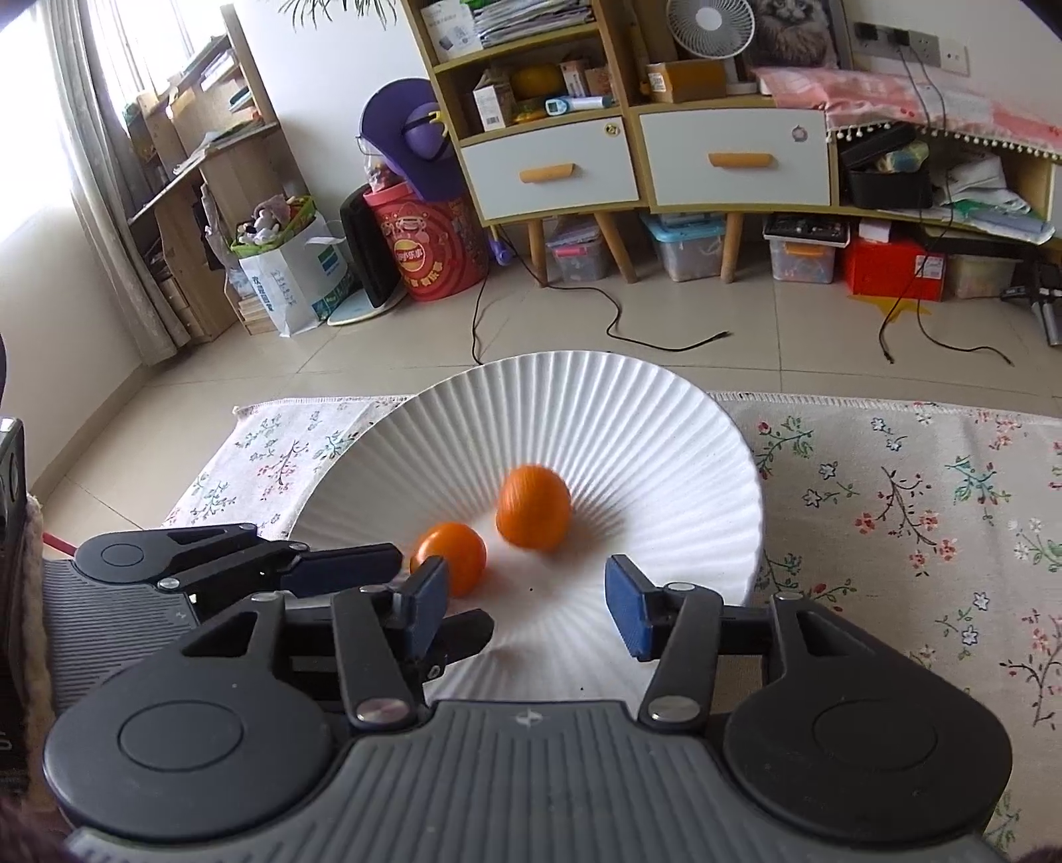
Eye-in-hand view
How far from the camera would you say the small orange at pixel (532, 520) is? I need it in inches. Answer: That's 8.0 in.
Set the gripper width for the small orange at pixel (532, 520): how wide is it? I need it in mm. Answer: That'd be about 31 mm.
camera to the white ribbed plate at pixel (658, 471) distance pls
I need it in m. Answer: Close to 0.203 m.
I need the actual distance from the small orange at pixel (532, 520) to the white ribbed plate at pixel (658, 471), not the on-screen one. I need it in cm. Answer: Approximately 5.6 cm.
